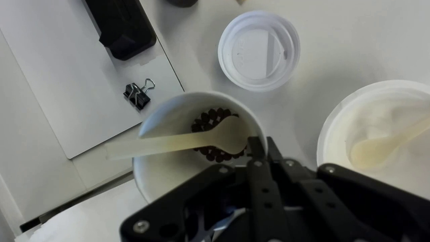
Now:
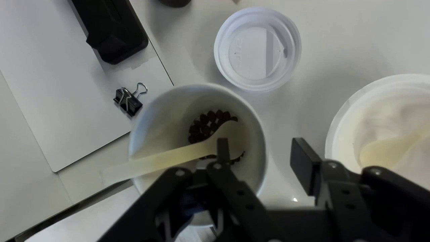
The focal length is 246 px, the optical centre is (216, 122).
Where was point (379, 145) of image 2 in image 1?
[369, 144]
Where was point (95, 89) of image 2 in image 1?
[106, 83]
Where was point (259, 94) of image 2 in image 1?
[259, 92]
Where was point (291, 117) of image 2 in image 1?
[288, 114]
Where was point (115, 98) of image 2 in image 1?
[124, 93]
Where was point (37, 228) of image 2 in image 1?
[58, 209]
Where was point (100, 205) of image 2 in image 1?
[113, 191]
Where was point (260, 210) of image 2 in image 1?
on the gripper
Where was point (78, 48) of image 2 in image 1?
[90, 44]
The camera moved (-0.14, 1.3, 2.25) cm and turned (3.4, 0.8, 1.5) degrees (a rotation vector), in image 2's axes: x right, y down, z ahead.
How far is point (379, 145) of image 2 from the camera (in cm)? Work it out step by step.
Match in image 1: (369, 144)
Lens distortion: small
Corrected for the turn = (369, 144) rotated by (-3.4, -0.8, -1.5) degrees = (366, 155)
Shift in x = 366 - 379 = -13 px
Pixels from centre = 366 - 216 = 150 px
Depth = (focal length * move right - pixels from centre * move ahead) / shift = (246 * (-0.14) - 150 * 2.25) / (-13) = (-34.44 - 337.5) / (-13) = -371.94 / (-13) = 28.6 cm
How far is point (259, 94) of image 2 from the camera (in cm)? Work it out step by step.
Match in image 1: (259, 92)
Lens distortion: small
Corrected for the turn = (259, 92) rotated by (-3.4, -0.8, -1.5) degrees = (255, 106)
Shift in y = 106 - 94 = 12 px
Pixels from centre = 106 - 122 = -16 px
Depth = (focal length * move down - pixels from centre * move ahead) / shift = (246 * 1.3 - (-16) * 2.25) / 12 = (319.8 - (-36)) / 12 = 355.8 / 12 = 29.7 cm
